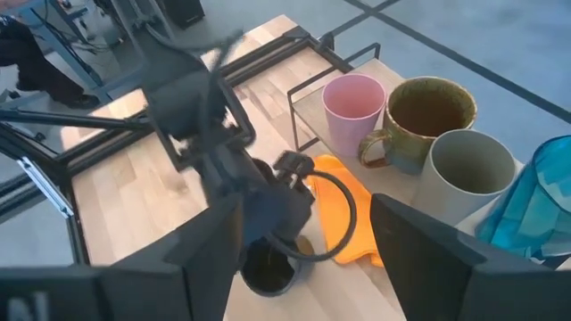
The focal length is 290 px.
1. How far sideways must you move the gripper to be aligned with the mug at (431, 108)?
right 188 mm
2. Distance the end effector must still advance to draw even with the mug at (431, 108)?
300 mm
